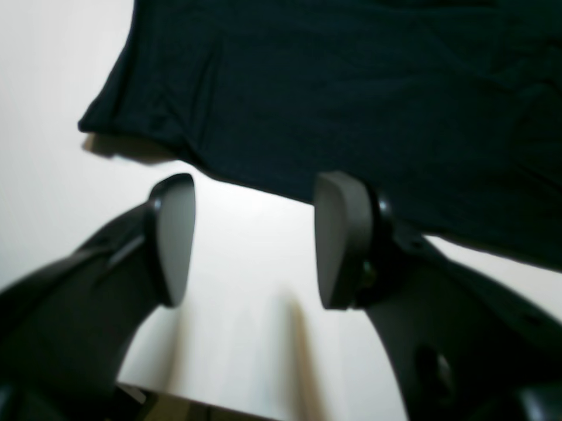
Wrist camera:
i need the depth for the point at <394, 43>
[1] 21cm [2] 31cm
[1]
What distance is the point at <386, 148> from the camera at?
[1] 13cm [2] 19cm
[2]
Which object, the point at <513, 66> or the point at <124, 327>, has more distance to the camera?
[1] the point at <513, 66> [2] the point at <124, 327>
[1]
